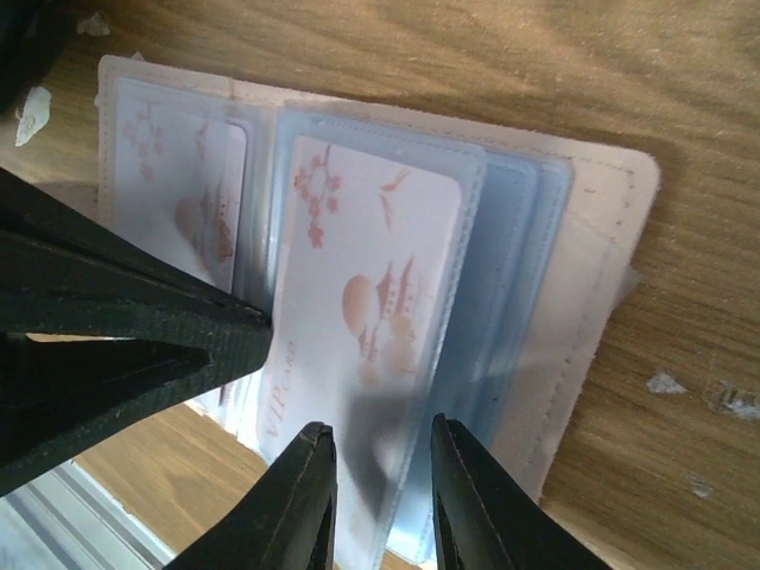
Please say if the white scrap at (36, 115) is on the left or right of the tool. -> left
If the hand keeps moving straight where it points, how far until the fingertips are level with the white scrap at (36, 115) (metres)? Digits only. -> 0.122
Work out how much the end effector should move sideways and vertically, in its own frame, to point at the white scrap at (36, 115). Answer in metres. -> left 0.137, up 0.052
